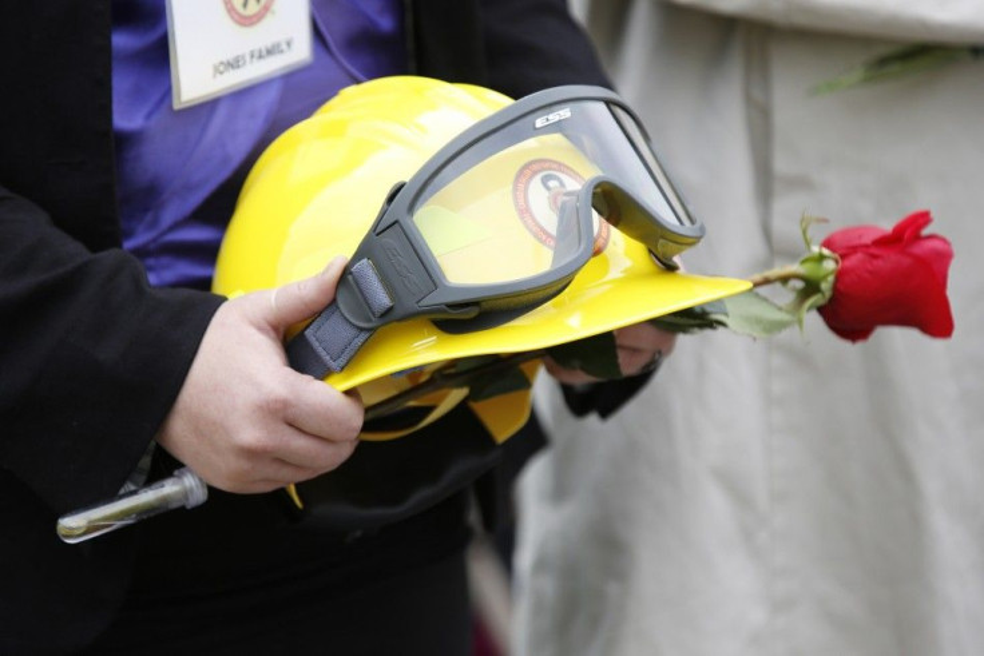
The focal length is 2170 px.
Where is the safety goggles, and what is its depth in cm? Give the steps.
Pixel: (504, 223)
Endpoints: (288, 348), (645, 143)
Size in pixels = sqrt((645 - 288)**2 + (348 - 143)**2) = 412 px
Physical size ~ 20.5 cm
Distance from the camera = focal length * physical size / size in pixels = 2170 * 20.5 / 412 = 108.0 cm
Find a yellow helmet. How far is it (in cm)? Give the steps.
Pixel: (519, 221)
Endpoints: (250, 173), (735, 293)
Size in pixels = sqrt((735 - 250)**2 + (293 - 173)**2) = 500 px
Physical size ~ 26.0 cm
Distance from the camera = focal length * physical size / size in pixels = 2170 * 26.0 / 500 = 112.8 cm
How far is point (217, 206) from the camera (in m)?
1.198
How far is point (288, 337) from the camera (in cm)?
110.4
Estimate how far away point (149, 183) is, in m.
1.175
